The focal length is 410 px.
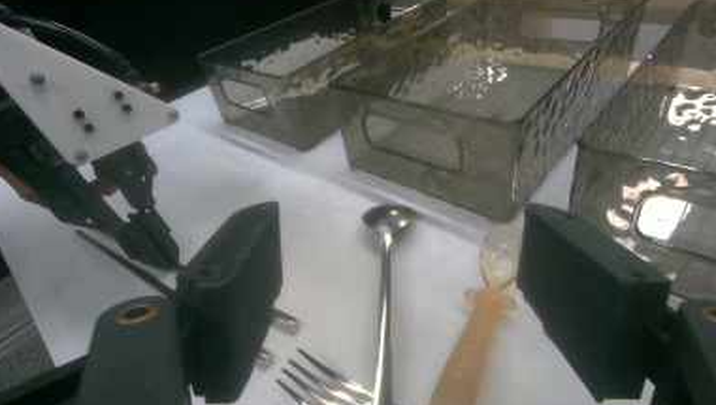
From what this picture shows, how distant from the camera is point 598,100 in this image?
341 mm

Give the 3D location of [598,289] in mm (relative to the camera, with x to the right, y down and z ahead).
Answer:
(44, 16, 74)

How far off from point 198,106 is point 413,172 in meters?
0.34

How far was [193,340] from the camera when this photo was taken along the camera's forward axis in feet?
0.22

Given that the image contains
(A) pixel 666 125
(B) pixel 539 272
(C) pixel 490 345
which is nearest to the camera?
(B) pixel 539 272

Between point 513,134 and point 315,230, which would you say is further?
point 315,230

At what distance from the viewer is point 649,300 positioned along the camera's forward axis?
0.220 ft

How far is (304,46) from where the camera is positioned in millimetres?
531

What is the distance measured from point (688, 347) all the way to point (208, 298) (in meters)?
0.07

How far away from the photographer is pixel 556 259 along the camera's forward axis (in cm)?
8.6

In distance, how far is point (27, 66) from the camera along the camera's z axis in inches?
7.14

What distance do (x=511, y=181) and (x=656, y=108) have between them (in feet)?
0.63

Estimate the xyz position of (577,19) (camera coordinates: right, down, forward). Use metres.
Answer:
(0.221, -0.184, 0.406)

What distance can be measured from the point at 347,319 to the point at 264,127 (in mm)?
245

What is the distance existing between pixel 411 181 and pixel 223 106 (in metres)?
0.25

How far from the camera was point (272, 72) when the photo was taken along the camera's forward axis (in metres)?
0.51

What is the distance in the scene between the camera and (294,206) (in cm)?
32.8

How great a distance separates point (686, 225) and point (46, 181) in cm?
38.0

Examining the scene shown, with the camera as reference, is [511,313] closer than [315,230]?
Yes

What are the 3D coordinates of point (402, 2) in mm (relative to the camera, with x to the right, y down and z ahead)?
(58, -260, 530)

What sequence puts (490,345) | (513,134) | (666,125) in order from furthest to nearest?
(666,125) > (513,134) > (490,345)

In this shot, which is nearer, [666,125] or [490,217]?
[490,217]

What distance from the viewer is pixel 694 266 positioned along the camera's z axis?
0.19 meters
